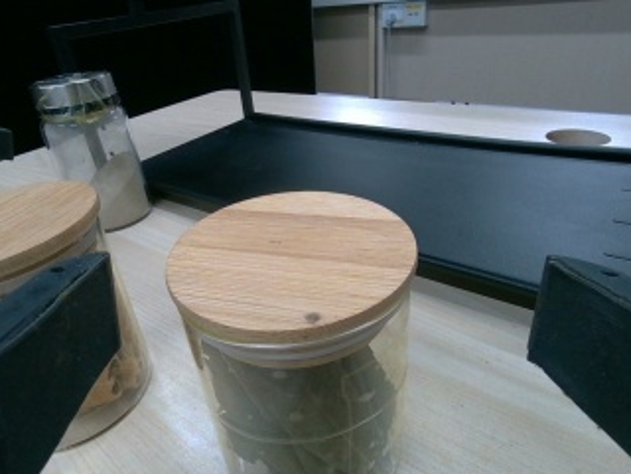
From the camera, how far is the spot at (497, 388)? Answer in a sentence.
In this image, the depth of the spot at (497, 388) is roughly 219 mm.
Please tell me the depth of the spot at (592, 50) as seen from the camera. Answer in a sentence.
The spot at (592, 50) has a depth from the camera of 1523 mm.
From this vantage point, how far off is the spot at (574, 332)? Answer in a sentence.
Judging by eye, the spot at (574, 332) is 83 mm from the camera.
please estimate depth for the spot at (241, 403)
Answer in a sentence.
In camera coordinates, the spot at (241, 403) has a depth of 137 mm.
